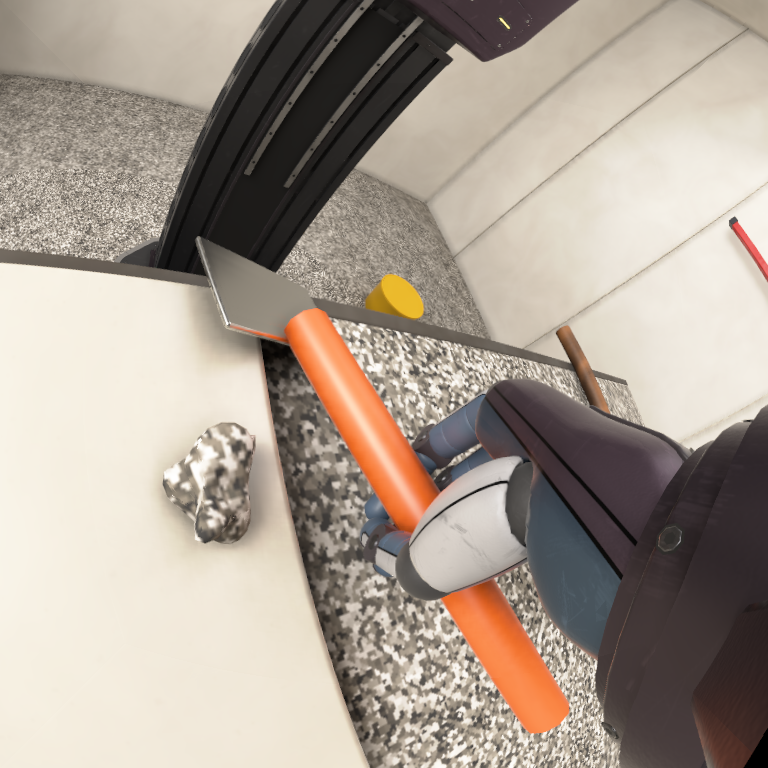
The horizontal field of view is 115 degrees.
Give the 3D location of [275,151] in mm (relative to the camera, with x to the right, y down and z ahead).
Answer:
(-176, -378, 528)

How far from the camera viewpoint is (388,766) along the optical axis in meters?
0.11

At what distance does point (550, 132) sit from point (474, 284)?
1127 millimetres

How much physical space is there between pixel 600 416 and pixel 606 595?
1.70 inches

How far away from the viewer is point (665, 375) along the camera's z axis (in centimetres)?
143.3

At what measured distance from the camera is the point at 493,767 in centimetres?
12.9

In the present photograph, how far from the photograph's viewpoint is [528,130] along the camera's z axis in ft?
6.48

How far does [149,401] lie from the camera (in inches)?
4.35

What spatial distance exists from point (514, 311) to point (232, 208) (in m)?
1.79

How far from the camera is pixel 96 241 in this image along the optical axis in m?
0.89

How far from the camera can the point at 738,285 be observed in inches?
45.19

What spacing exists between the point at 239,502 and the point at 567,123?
258.7 cm

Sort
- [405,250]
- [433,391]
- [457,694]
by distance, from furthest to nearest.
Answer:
1. [405,250]
2. [433,391]
3. [457,694]

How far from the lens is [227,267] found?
0.14m

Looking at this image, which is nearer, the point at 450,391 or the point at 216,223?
the point at 450,391

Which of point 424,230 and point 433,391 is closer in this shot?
point 433,391

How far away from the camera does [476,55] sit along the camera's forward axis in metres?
0.30

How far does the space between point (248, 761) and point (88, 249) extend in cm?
126.7

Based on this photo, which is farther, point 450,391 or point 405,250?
point 405,250

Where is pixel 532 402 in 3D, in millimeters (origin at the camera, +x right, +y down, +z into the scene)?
(36, 5, 90)

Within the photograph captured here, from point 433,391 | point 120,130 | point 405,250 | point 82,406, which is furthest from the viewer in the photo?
point 405,250

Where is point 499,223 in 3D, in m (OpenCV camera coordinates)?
(0.715, -0.993, 2.162)

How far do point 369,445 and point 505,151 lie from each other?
8.664ft
